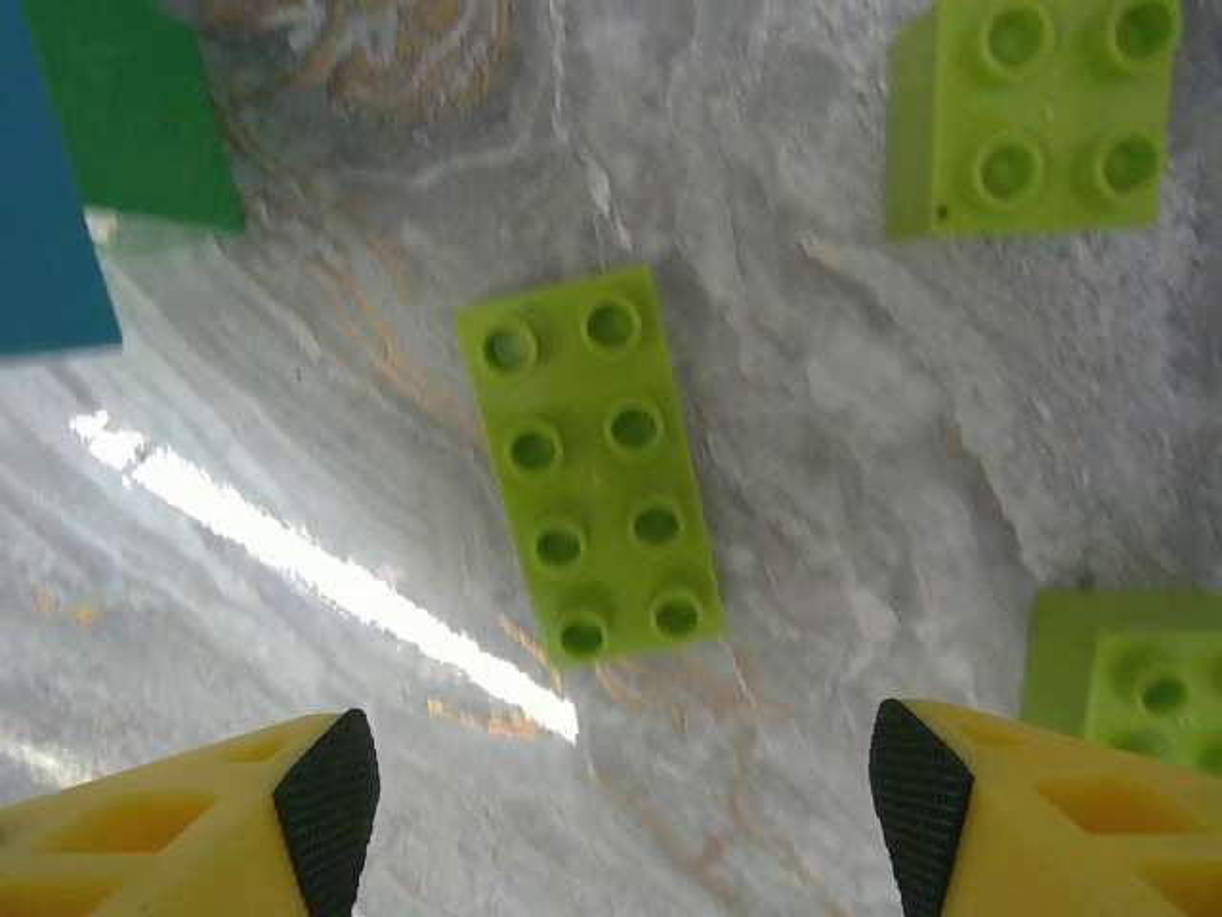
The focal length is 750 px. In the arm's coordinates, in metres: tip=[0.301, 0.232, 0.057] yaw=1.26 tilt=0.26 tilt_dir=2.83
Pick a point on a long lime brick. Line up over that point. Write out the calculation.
Long lime brick: at (592, 470)
Going straight down, the gripper lands at: (620, 638)
Offset right in the image ≈ -0.004 m
Offset up in the image ≈ 0.028 m
Image right, in the arm's axes = (cos(yaw), sin(yaw)) = (cos(1.26), sin(1.26)) = (0.306, 0.952)
Image up, in the arm's axes = (-sin(yaw), cos(yaw)) = (-0.952, 0.306)
Move = offset right × image right + offset up × image up = -0.004 × (0.306, 0.952) + 0.028 × (-0.952, 0.306) = (-0.028, 0.005) m
Target = tip + move = (0.301, 0.232) + (-0.028, 0.005) = (0.273, 0.237) m
Distance to move = √((-0.028)² + 0.005²) = 0.028 m
Lined up before moving (within 0.02 m)? 0.028 ≥ 0.02, so no
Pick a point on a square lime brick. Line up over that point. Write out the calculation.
Square lime brick: at (1041, 115)
Going straight down, the gripper lands at: (620, 638)
Offset right in the image ≈ 0.058 m
Offset up in the image ≈ 0.078 m
Image right, in the arm's axes = (cos(yaw), sin(yaw)) = (cos(1.26), sin(1.26)) = (0.306, 0.952)
Image up, in the arm's axes = (-sin(yaw), cos(yaw)) = (-0.952, 0.306)
Move = offset right × image right + offset up × image up = 0.058 × (0.306, 0.952) + 0.078 × (-0.952, 0.306) = (-0.057, 0.079) m
Target = tip + move = (0.301, 0.232) + (-0.057, 0.079) = (0.244, 0.311) m
Distance to move = √((-0.057)² + 0.079²) = 0.097 m
Lined up before moving (within 0.02 m)? 0.097 ≥ 0.02, so no
